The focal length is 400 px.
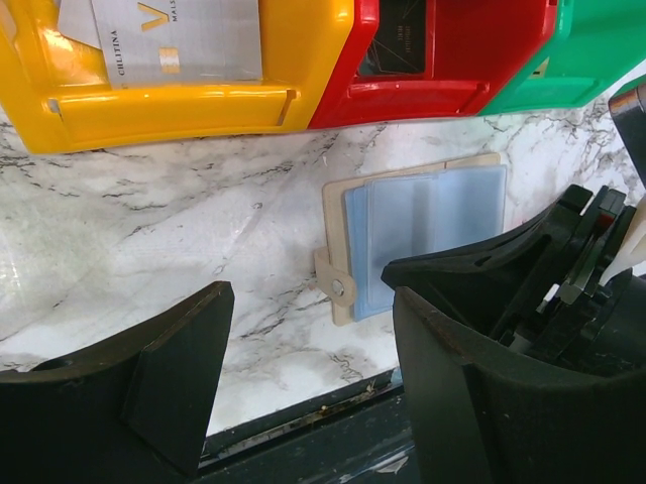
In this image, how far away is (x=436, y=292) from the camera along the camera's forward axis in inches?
9.06

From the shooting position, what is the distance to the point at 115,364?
0.238 feet

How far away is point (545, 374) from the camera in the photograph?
7.0 cm

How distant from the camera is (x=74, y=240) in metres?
0.192

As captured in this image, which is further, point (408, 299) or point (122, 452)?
point (408, 299)

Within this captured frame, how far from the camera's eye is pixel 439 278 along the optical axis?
22.6 centimetres

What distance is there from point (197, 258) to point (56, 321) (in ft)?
0.247

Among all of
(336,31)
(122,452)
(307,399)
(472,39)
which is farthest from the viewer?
(307,399)

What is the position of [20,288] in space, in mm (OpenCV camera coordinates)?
(-146, 20, 187)

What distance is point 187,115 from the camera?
0.166 m

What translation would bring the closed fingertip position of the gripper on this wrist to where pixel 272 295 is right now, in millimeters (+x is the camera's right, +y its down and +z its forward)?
(-28, 13, 105)

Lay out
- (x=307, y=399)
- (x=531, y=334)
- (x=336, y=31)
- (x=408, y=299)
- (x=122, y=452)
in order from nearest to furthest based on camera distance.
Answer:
(x=122, y=452)
(x=408, y=299)
(x=336, y=31)
(x=531, y=334)
(x=307, y=399)

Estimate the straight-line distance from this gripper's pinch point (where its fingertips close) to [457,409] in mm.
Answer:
81

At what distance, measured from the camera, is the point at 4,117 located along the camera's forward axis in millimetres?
167

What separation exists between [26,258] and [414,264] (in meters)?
0.202

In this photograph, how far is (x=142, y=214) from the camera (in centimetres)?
20.4

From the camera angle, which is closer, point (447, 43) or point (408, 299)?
point (408, 299)

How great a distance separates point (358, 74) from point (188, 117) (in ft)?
0.377

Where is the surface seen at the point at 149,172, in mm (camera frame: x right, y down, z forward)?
(-90, -38, 201)

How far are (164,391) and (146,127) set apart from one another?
0.117 meters

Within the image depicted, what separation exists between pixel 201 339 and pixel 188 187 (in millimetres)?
120

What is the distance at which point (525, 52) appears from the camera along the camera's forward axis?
0.208 m

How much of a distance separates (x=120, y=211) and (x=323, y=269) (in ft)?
0.381

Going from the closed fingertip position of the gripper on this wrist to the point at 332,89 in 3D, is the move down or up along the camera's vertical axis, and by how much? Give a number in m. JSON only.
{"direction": "up", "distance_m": 0.090}

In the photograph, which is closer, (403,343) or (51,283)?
(403,343)

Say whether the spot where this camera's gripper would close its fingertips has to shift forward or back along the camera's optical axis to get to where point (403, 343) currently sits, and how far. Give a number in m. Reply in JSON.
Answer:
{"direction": "back", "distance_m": 0.021}

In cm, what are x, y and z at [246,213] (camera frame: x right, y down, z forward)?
(-4.6, -2.0, 23.1)
